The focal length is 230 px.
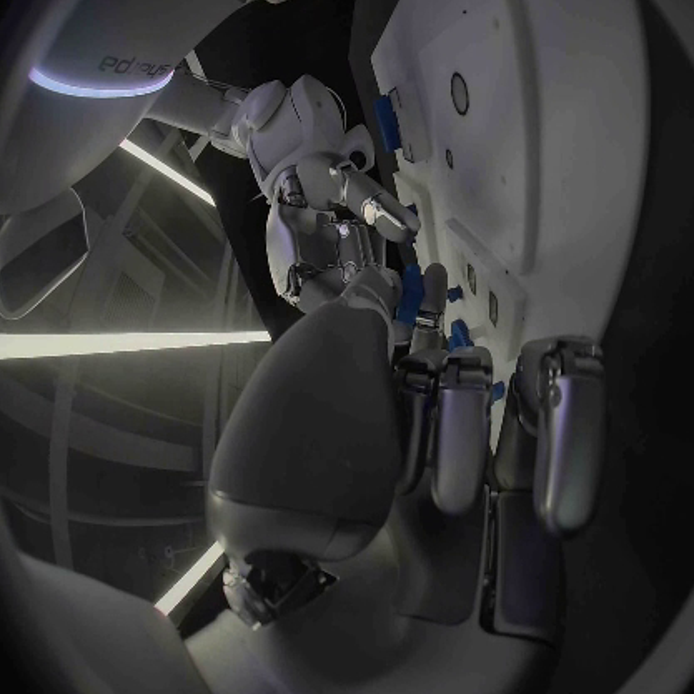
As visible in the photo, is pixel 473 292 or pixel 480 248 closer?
pixel 480 248

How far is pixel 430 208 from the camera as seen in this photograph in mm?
245

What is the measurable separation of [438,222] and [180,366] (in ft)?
7.707

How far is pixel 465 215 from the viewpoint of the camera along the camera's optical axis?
0.146m

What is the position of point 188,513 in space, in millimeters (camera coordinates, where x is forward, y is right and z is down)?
(1560, -1425, 1197)

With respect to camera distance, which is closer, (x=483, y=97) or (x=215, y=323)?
(x=483, y=97)

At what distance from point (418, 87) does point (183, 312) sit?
260.4 cm

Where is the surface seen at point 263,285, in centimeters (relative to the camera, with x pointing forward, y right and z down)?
(146.4, -57.0, -32.8)

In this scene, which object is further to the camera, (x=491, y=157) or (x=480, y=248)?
(x=480, y=248)

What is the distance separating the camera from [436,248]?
0.275 metres

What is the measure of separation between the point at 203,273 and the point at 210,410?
121.0 centimetres

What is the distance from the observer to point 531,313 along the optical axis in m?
0.107

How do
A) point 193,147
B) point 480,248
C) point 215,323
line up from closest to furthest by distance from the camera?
point 480,248, point 193,147, point 215,323

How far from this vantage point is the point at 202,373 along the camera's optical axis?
200.9 cm

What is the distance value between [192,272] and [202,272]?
119 millimetres

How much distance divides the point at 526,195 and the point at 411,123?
0.156 metres

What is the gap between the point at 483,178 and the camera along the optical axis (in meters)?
0.103

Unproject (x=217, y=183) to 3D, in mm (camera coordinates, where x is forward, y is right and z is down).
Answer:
(1155, -841, -801)

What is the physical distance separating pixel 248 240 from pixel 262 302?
36.1 cm

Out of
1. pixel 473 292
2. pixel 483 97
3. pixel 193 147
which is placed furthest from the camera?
pixel 193 147

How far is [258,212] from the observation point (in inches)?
49.16

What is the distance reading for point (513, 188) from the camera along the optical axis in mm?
79

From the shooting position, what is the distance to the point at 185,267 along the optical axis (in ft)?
6.750
